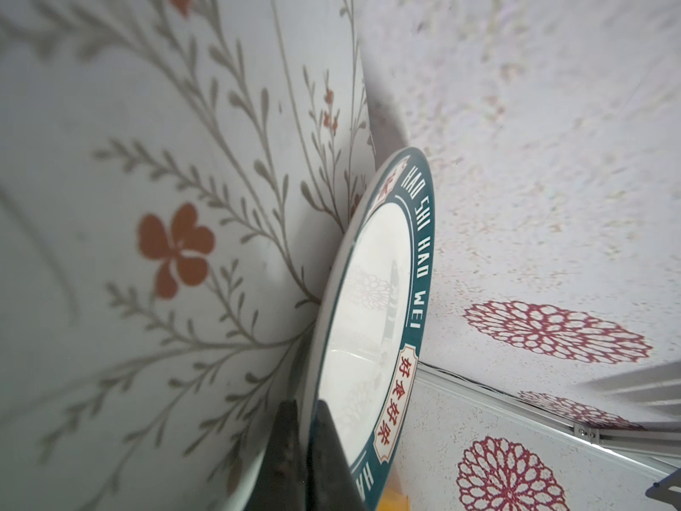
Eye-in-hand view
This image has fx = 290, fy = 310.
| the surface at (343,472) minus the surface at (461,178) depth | -6 inches |
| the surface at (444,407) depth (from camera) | 31 inches |
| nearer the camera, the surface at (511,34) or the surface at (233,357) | The surface at (233,357) |
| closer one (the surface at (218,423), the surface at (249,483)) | The surface at (218,423) |
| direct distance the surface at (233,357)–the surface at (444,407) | 34 inches |
